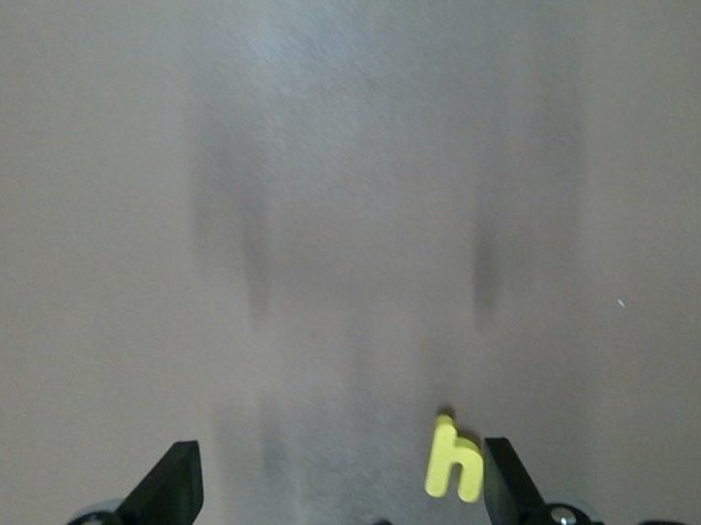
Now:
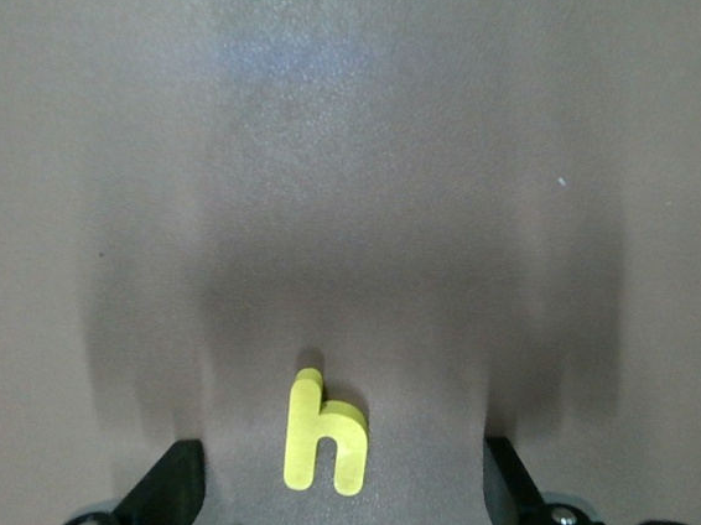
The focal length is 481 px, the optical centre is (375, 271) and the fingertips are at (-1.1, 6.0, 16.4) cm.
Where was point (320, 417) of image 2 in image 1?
[453, 448]
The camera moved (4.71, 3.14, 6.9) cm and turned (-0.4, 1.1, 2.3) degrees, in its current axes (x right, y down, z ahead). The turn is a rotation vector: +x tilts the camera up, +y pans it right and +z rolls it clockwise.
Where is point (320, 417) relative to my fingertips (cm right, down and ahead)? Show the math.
Match in image 1: (453, 448)
Lens distortion: small
Without the rotation = (453, 448) rotated by (0.4, -1.1, -2.3) degrees = (450, 441)
Parallax in x = 450 - 320 = 130 px
Pixels from centre = 450 - 375 = 75 px
Depth = (focal length * move right - pixels from centre * move ahead) / parallax = (481 * 4.71 - 75 * 6.9) / 130 = (2265.51 - 517.5) / 130 = 1748.01 / 130 = 13.4 cm
Right of the camera = (x - centre x) * depth / focal length = (320 - 375) * 13.4 / 481 = -1.5 cm
Down from the camera = (y - centre y) * depth / focal length = (417 - 271) * 13.4 / 481 = 4.1 cm
Offset = (right, down, depth) - fingertips = (-1.5, 4.1, 13.4) - (-1.1, 6.0, 16.4) = (-0.4, -1.9, -3.0) cm
Between the fingers? no
